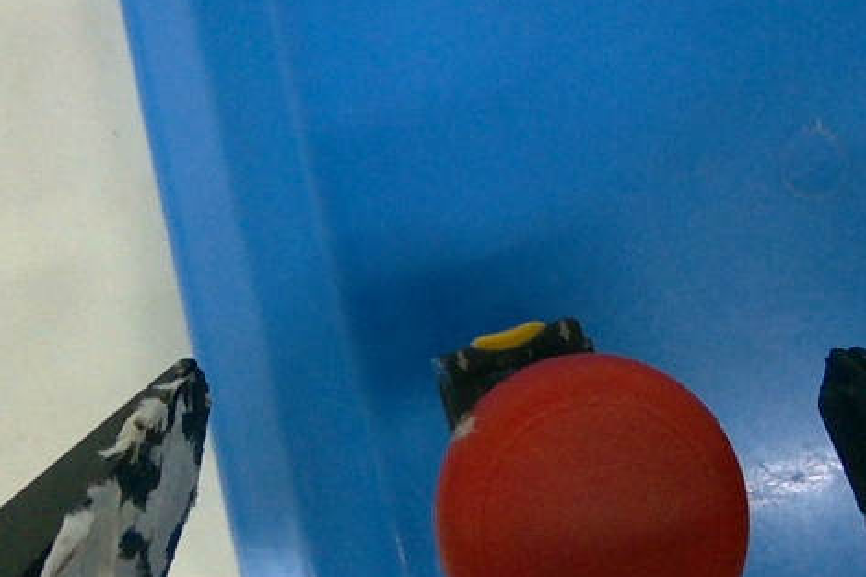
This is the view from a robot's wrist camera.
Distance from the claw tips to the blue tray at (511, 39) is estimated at 91 mm.
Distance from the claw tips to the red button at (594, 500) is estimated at 20 mm.
